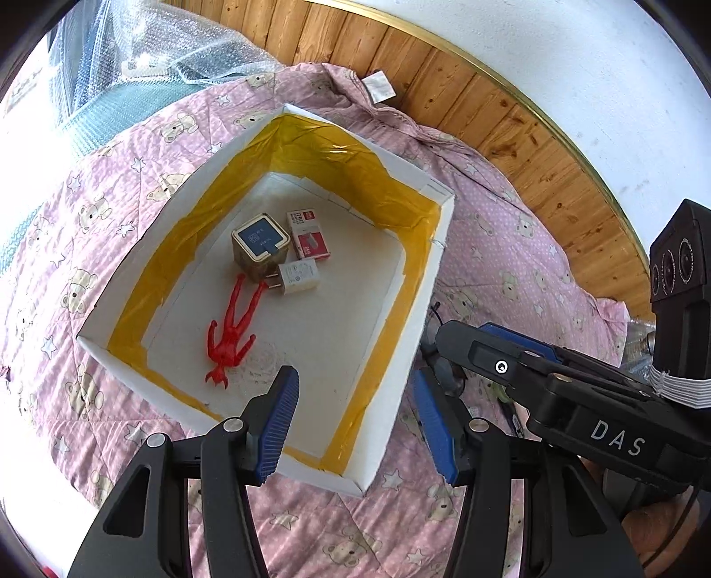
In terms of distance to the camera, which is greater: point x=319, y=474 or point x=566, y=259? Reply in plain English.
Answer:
Ranking point x=319, y=474 and point x=566, y=259 by depth, the farther comes out as point x=566, y=259.
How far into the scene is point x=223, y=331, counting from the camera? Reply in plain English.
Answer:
From the look of it, point x=223, y=331 is 25.2 cm from the camera.
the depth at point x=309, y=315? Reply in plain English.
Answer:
Relative to the camera, point x=309, y=315 sits at a depth of 29.8 cm.
